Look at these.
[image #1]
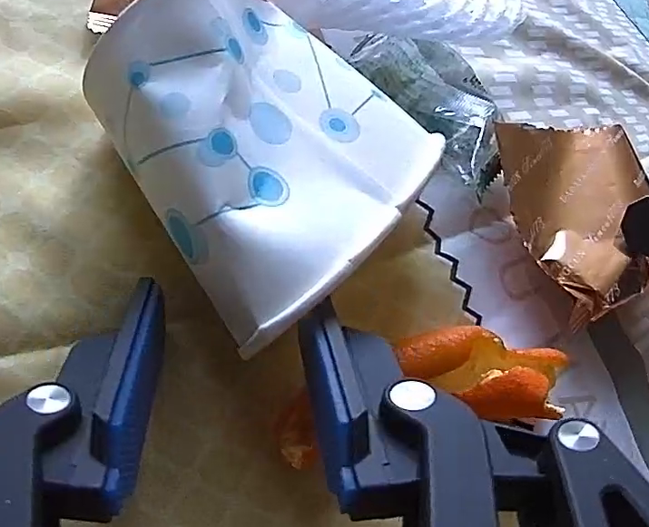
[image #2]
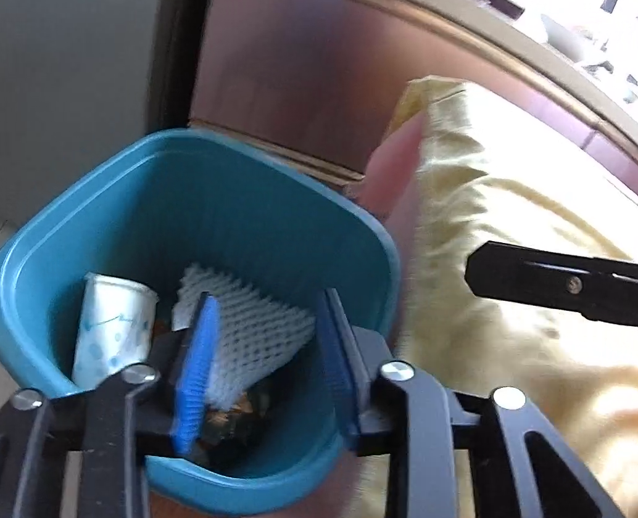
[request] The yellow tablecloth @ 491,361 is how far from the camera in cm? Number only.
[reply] 14.1
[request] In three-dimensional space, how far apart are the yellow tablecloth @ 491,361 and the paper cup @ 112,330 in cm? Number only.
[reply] 20.4
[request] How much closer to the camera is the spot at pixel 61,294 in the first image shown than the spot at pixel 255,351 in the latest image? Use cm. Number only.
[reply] 14.7
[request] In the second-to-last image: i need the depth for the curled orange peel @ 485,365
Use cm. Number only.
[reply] 14.1
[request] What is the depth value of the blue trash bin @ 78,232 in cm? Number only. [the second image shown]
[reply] 18.8
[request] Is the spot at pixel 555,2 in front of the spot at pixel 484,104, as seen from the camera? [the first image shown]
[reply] No.
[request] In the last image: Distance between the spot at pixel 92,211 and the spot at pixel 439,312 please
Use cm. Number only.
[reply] 19.6
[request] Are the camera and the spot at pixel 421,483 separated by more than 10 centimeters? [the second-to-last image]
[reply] No.
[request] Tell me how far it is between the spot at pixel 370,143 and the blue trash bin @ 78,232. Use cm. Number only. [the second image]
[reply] 52.4
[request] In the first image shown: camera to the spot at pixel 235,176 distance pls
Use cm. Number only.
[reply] 10.7
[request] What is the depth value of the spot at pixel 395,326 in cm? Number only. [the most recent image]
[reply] 19.8
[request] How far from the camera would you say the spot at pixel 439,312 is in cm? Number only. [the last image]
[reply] 16.9
